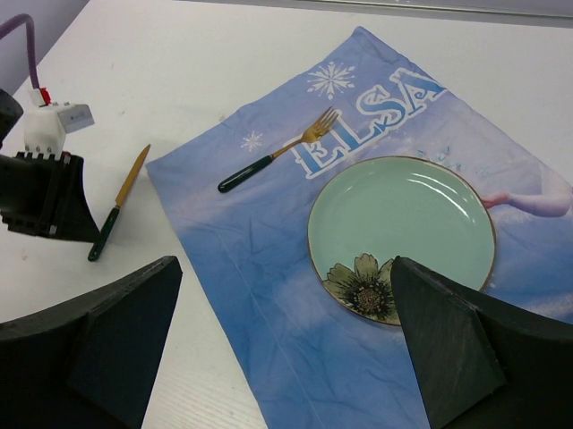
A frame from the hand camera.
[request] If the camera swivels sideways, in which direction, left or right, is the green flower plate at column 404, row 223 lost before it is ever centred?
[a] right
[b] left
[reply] b
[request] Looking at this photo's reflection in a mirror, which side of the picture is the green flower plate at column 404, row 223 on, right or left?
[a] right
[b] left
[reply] b
